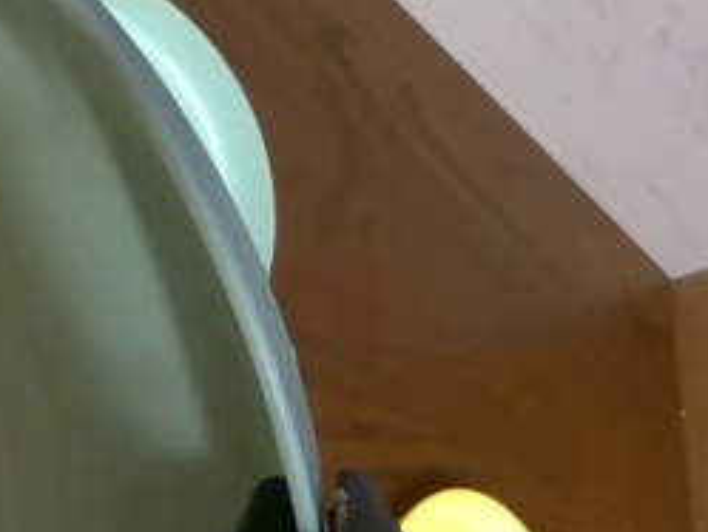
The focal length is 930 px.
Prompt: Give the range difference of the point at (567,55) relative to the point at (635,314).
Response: -0.131 m.

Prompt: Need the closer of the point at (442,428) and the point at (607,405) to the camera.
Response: The point at (442,428).

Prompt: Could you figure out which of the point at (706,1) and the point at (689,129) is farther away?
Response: The point at (689,129).

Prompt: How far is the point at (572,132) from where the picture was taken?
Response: 0.749 m.

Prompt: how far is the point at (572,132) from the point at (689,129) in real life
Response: 0.088 m.

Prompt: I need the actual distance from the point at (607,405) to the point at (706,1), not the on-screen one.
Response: 0.301 m.

